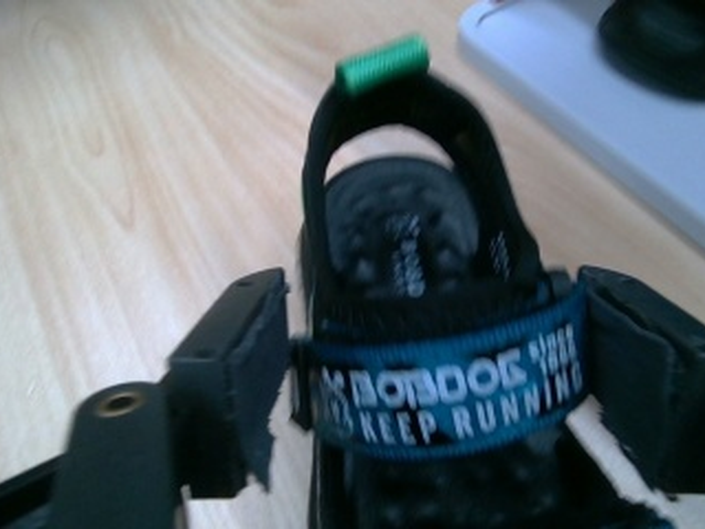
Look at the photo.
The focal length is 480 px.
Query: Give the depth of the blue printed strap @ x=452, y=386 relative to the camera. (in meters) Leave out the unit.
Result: 0.074
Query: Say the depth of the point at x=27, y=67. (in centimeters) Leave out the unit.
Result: 26.8
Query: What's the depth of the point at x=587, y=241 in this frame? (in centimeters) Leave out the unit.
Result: 18.3
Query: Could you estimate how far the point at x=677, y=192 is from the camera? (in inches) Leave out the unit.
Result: 7.0
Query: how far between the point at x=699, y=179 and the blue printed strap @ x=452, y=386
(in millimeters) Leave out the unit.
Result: 174
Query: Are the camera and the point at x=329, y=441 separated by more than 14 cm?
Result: no
